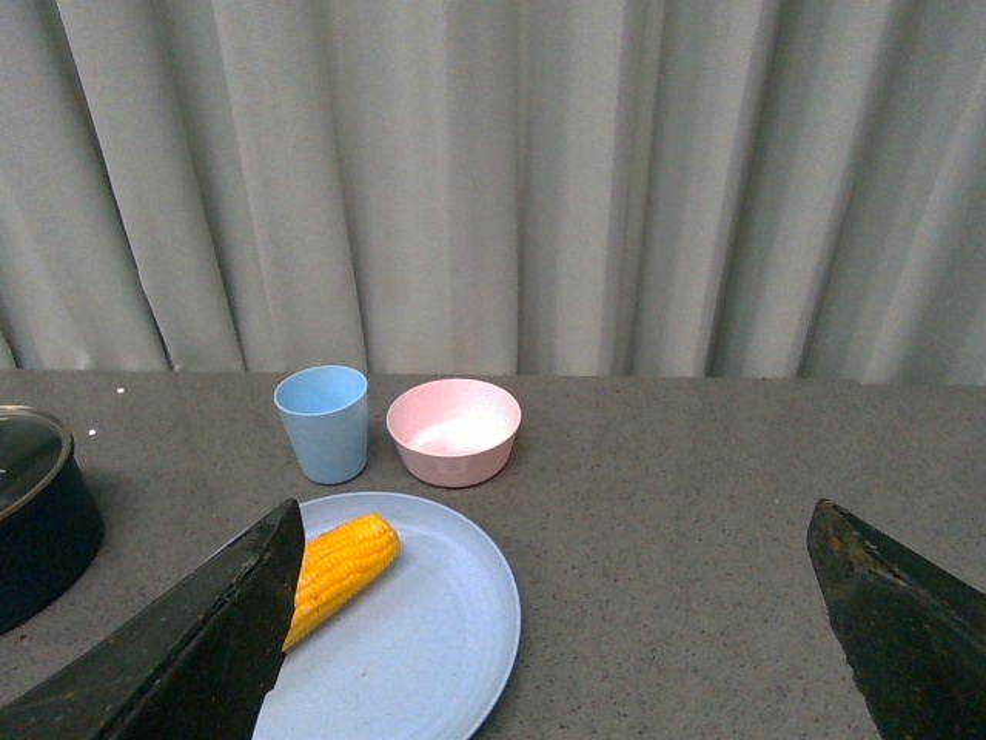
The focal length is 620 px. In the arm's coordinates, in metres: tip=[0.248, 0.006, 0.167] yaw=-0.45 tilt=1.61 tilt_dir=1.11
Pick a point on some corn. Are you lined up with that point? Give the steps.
Corn: pixel (344, 558)
Where the gripper would land if lowered straight down: below the image
Error right in the image ≈ -0.112 m
Error up in the image ≈ 0.225 m
Image right, in the arm's axes = (cos(yaw), sin(yaw)) = (cos(-0.45), sin(-0.45)) = (0.900, -0.435)
Image up, in the arm's axes = (-sin(yaw), cos(yaw)) = (0.435, 0.900)
Move = error right * image right + error up * image up = -0.112 * (0.900, -0.435) + 0.225 * (0.435, 0.900) = (-0.003, 0.251) m
Target = tip + move = (0.248, 0.006) + (-0.003, 0.251) = (0.245, 0.257) m
Length of the move = sqrt((-0.003)^2 + 0.251^2) = 0.251 m
Lined up (within 0.02 m)? 0.251 >= 0.02, so no
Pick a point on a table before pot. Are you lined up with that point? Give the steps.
Table before pot: pixel (649, 504)
Where the gripper would land if lowered straight down: below the image
Error right in the image ≈ 0.115 m
Error up in the image ≈ 0.324 m
Image right, in the arm's axes = (cos(yaw), sin(yaw)) = (cos(-0.45), sin(-0.45)) = (0.900, -0.435)
Image up, in the arm's axes = (-sin(yaw), cos(yaw)) = (0.435, 0.900)
Move = error right * image right + error up * image up = 0.115 * (0.900, -0.435) + 0.324 * (0.435, 0.900) = (0.244, 0.242) m
Target = tip + move = (0.248, 0.006) + (0.244, 0.242) = (0.492, 0.248) m
Length of the move = sqrt(0.244^2 + 0.242^2) = 0.344 m
Lined up (within 0.02 m)? 0.344 >= 0.02, so no
